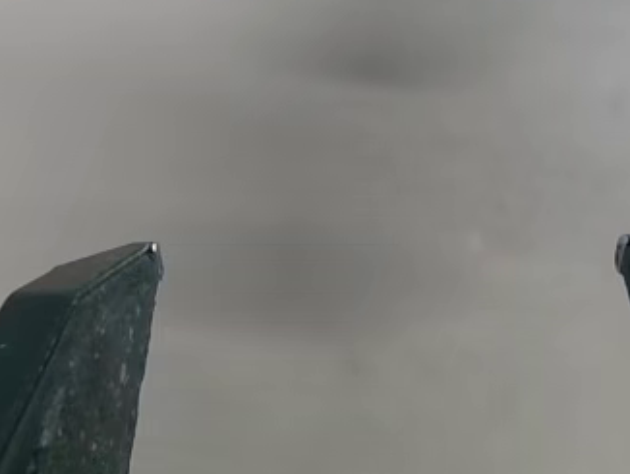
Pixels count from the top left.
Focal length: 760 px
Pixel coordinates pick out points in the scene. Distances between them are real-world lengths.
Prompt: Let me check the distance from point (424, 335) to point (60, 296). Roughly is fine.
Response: 12 cm.

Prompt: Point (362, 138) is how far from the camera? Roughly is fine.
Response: 23 cm.

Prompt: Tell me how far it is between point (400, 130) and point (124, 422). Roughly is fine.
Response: 17 cm.

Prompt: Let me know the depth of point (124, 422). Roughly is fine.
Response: 8 cm.

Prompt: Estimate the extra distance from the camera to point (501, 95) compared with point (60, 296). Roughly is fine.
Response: 17 cm.

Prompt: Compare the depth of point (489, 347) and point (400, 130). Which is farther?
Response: Point (400, 130).

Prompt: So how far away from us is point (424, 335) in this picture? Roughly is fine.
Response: 19 cm.

